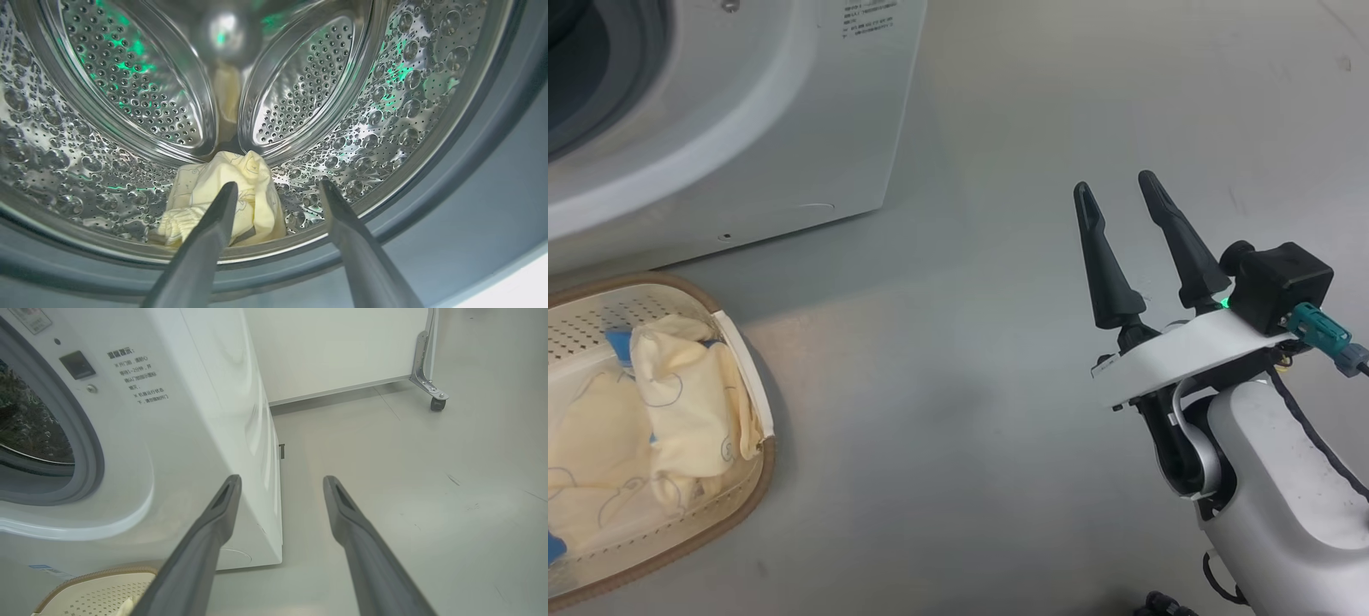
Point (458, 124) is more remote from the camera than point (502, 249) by three centimetres.
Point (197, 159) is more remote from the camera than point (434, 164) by nineteen centimetres.
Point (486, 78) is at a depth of twelve centimetres.
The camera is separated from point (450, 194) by thirteen centimetres.
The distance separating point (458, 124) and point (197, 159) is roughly thirty-two centimetres.
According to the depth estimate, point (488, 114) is twelve centimetres from the camera.
